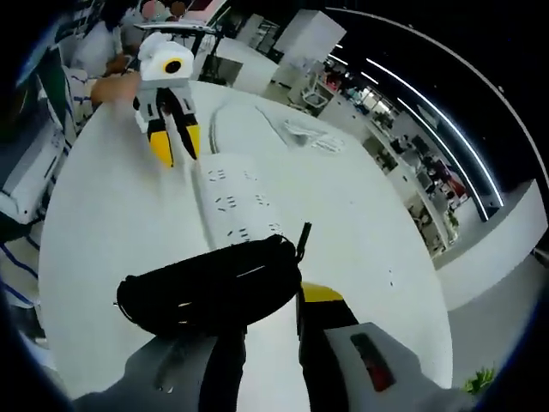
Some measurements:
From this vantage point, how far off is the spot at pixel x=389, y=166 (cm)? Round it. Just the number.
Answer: 259
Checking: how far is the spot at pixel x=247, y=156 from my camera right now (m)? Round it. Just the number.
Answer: 0.33
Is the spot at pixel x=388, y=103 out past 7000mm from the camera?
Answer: No
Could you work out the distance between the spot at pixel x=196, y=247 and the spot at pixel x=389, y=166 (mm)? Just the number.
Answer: 3243
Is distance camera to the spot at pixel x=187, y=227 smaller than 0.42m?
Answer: Yes
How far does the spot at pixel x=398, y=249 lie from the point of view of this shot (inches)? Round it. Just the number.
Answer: 17
